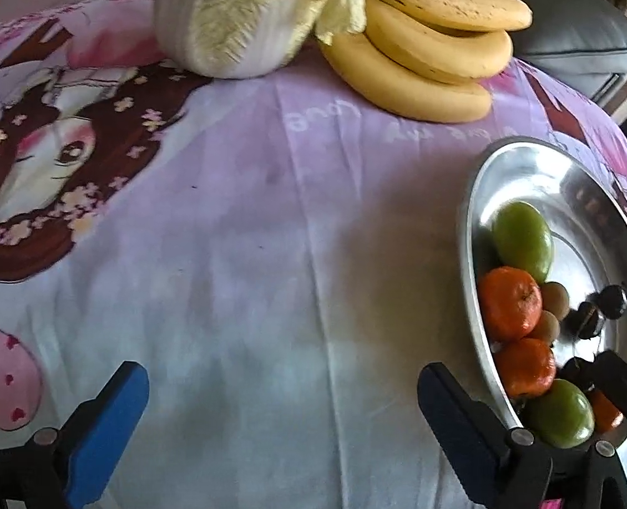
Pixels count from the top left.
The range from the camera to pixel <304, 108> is 8.4 in.
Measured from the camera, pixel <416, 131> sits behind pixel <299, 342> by 3.1 in.
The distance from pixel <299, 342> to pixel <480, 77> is 9.2 in.
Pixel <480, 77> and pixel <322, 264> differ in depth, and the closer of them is pixel <322, 264>.
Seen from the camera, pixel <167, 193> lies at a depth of 6.8 in.
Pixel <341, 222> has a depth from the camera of 7.2 in.
